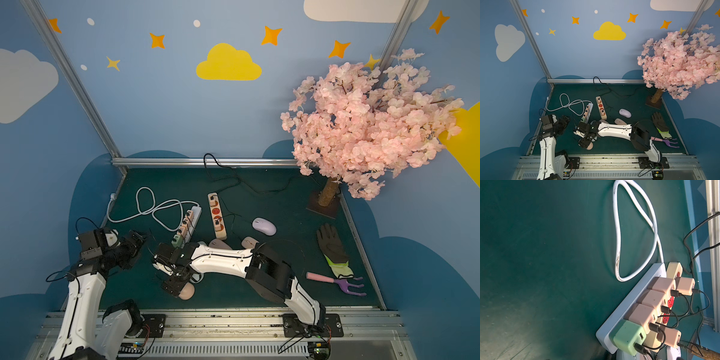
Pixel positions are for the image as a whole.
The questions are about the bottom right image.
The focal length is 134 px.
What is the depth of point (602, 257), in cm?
22.4
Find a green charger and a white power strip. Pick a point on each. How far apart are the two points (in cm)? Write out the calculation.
Green charger: pixel (626, 336), depth ≈ 20.2 cm
White power strip: pixel (631, 295), depth ≈ 26.6 cm
Difference across the image ≈ 5.4 cm
Depth difference = 26.6 - 20.2 = 6.4 cm
Total distance = √(difference across the image² + depth difference²) = √(5.4² + 6.4²) = 8.4 cm
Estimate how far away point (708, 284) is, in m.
0.66
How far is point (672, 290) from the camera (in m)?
0.25
